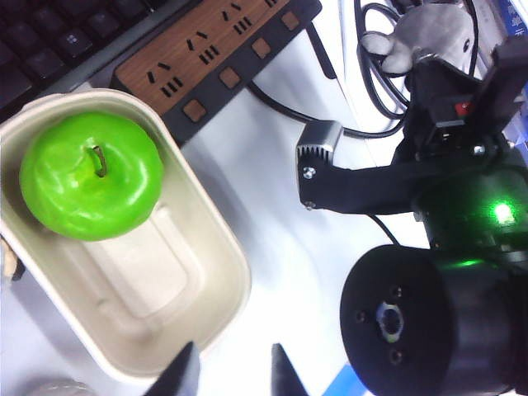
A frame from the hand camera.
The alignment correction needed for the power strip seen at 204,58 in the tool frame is 4.5cm left and 3.4cm up.
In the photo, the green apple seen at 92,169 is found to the left of the gripper.
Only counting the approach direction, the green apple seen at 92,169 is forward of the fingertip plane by 13.1cm.
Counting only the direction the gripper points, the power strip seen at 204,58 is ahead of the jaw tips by 24.4cm.
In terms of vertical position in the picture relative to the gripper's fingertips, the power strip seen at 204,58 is further up.
